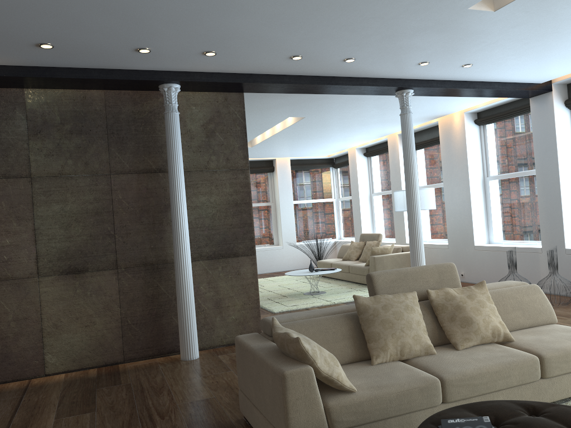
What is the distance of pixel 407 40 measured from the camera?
4715mm

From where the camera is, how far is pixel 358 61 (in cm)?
524

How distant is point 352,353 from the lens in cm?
334

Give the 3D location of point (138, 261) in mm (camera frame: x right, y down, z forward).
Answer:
(-1576, 505, 5303)

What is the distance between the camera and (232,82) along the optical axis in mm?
5307

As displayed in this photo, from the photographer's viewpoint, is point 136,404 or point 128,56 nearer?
point 136,404

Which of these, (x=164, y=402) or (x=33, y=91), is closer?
(x=164, y=402)

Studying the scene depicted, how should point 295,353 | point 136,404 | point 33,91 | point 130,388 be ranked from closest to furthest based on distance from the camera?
1. point 295,353
2. point 136,404
3. point 130,388
4. point 33,91

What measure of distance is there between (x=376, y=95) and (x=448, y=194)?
11.6ft

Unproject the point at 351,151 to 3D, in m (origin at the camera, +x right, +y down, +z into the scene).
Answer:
(1.65, -1.57, 12.48)

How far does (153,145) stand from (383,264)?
511cm

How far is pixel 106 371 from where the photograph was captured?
16.3ft

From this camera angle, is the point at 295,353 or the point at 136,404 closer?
the point at 295,353

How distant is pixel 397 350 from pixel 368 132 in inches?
283

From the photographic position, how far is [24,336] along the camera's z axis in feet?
16.1

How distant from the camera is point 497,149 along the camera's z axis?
8.44 meters

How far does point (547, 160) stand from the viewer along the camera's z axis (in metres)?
7.10

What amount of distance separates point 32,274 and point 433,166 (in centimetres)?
772

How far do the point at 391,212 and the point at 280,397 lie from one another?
9.29m

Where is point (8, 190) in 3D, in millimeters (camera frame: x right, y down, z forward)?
(-2740, -235, 4893)

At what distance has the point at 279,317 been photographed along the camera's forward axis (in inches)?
138

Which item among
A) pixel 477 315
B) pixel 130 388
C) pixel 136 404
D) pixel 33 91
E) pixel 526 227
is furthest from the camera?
pixel 526 227

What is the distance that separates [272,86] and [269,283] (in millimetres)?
5948
